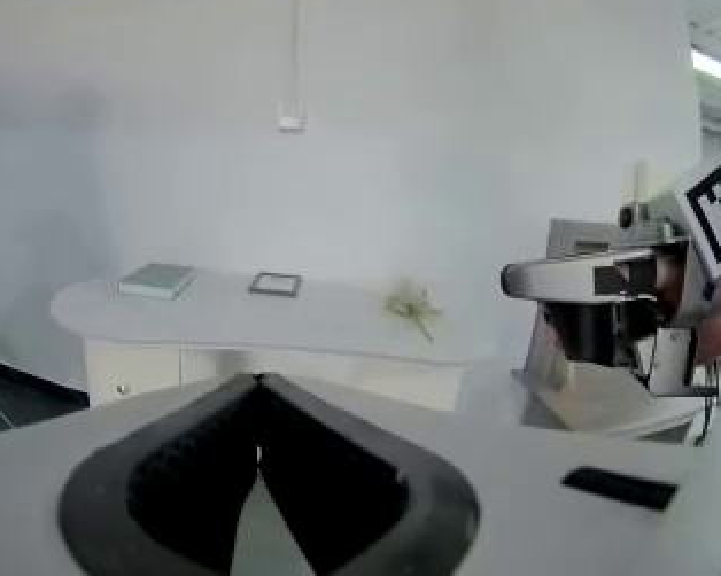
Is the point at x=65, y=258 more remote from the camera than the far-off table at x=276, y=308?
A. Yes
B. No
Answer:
A
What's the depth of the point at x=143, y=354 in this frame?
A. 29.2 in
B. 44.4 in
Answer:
A
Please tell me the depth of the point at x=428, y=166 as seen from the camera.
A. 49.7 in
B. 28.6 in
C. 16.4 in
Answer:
A
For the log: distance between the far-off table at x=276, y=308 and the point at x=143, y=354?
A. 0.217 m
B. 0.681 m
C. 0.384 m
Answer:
C
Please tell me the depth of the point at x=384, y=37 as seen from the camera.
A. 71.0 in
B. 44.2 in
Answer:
B
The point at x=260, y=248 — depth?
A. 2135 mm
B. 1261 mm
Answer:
B
